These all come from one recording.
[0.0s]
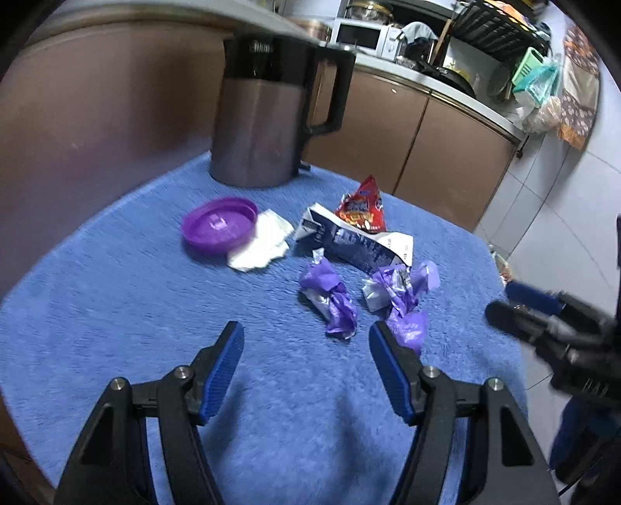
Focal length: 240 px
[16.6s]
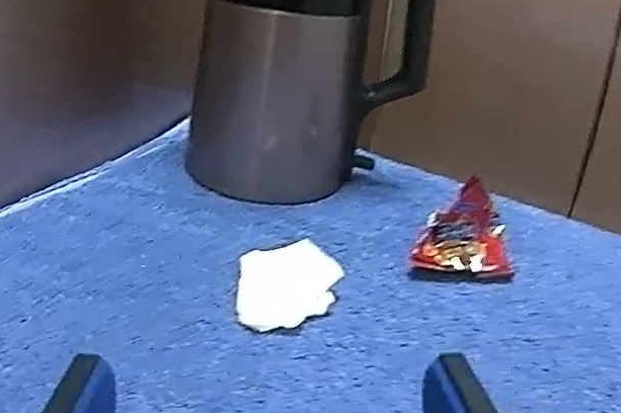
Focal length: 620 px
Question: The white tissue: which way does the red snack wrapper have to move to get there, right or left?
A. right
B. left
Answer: B.

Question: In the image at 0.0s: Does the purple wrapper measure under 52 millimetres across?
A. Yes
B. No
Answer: A.

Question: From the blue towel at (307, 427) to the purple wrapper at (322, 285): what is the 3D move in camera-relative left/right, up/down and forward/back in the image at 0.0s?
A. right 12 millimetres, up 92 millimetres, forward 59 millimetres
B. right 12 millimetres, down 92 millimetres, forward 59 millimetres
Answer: A.

